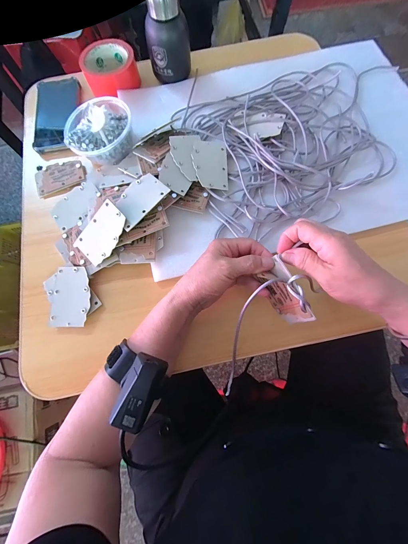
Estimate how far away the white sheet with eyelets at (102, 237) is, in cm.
34.1
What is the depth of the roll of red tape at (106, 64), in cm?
44.3
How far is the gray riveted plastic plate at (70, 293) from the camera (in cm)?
33.9
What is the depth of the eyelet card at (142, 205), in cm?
34.2
